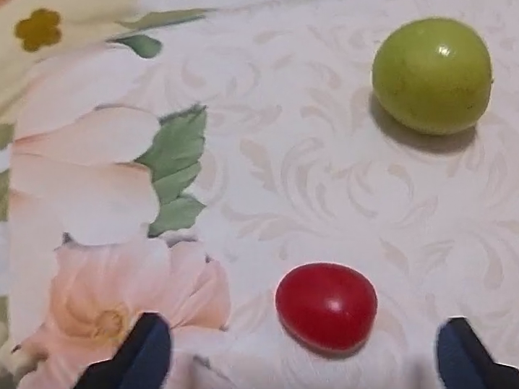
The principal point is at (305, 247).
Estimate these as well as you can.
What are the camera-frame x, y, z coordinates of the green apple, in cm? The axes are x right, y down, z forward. (5.2, -5.3, 17.2)
